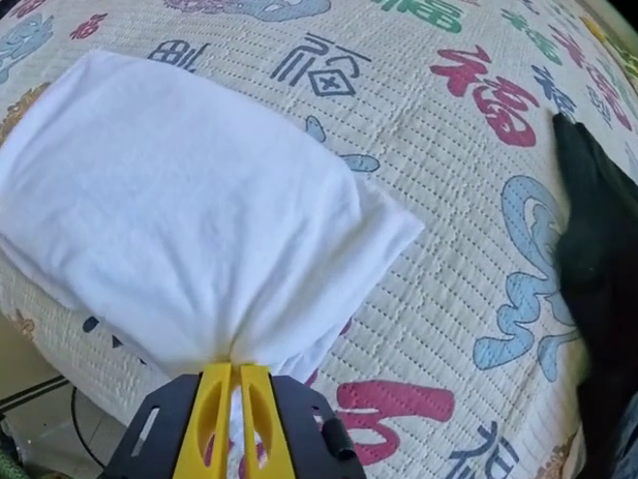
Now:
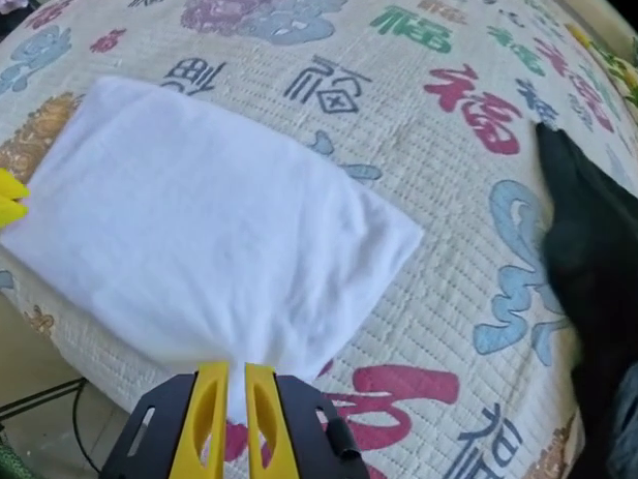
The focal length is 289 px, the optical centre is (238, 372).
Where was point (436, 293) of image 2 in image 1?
[435, 302]
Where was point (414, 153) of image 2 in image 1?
[417, 142]
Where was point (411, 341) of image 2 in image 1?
[403, 356]
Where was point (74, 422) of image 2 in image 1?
[73, 413]
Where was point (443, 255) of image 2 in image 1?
[445, 259]
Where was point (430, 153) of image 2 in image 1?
[436, 142]
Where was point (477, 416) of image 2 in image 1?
[471, 434]
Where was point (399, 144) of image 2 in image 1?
[401, 131]
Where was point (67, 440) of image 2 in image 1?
[67, 429]
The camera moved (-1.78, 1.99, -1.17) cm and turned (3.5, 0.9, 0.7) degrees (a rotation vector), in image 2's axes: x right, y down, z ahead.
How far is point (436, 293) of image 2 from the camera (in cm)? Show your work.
In image 1: (435, 302)
Lens distortion: too large to triangulate
Depth: about 17.4 cm
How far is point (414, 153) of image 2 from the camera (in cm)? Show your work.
In image 1: (417, 142)
Lens distortion: too large to triangulate
Depth: about 16.3 cm
